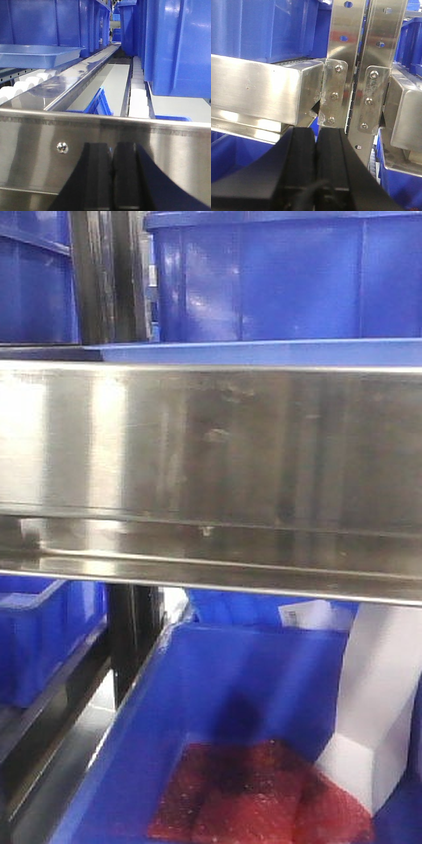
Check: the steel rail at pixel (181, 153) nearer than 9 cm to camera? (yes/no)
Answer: no
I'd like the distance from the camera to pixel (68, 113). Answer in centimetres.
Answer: about 18.0 cm
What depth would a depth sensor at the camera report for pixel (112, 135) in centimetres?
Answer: about 17.6 cm
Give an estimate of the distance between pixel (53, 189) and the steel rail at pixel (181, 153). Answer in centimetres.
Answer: about 11.4 cm
